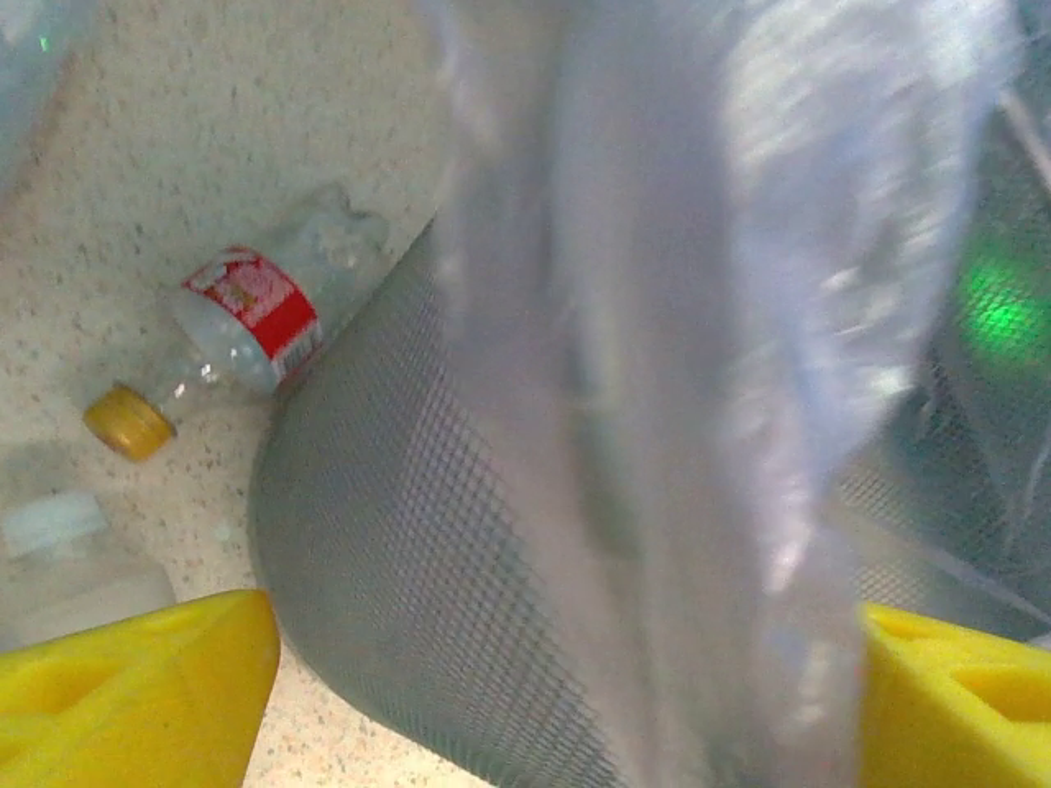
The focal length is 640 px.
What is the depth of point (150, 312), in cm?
30.2
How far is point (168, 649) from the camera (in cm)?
7.1
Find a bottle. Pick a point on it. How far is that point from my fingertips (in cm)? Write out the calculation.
Where the fingertips would meet: pixel (534, 627), depth ~ 9.3 cm
Bottle: pixel (271, 299), depth ~ 27.5 cm
Ahead = object depth - fingertip depth = 27.5 - 9.3 = 18.2 cm
Right of the fingertips ~ -11.1 cm
Down from the fingertips ~ -7.5 cm
Distance = sqrt(ahead**2 + right**2 + down**2) = sqrt(18.2**2 + (-11.1)**2 + (-7.5)**2) = 22.6 cm
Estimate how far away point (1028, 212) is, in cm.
21.7
